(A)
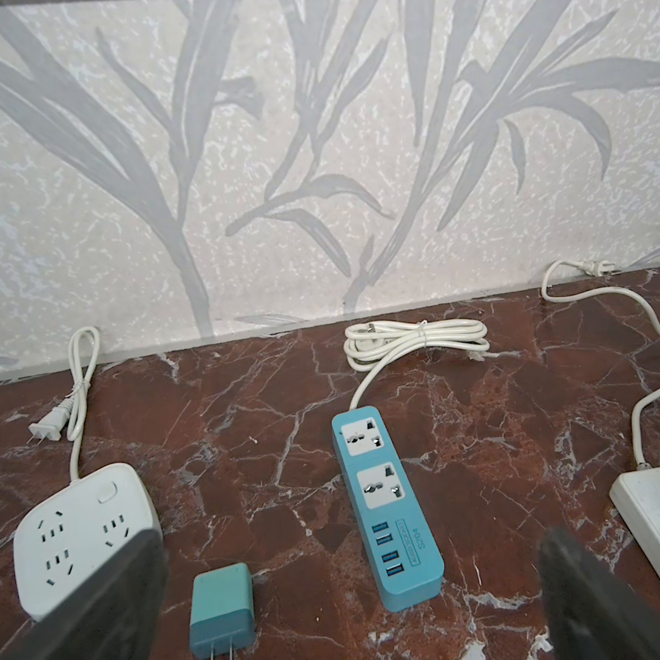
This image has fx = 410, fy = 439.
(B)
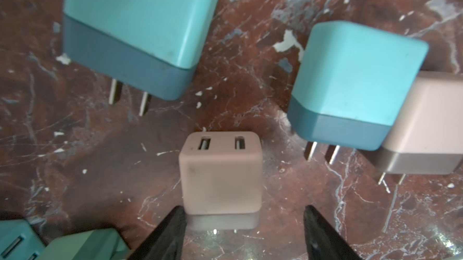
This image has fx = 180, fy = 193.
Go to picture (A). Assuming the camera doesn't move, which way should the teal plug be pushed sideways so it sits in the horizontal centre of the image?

right

